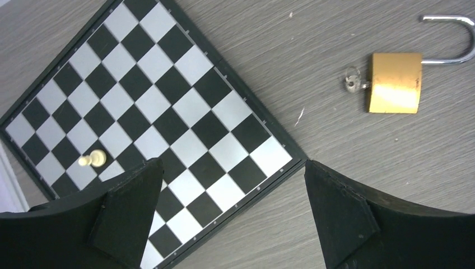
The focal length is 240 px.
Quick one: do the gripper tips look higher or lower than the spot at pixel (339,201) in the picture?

higher

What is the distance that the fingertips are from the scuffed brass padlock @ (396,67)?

around 22.9 centimeters

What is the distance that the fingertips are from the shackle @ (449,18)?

around 29.9 centimeters

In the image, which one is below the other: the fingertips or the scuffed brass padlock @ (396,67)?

the fingertips

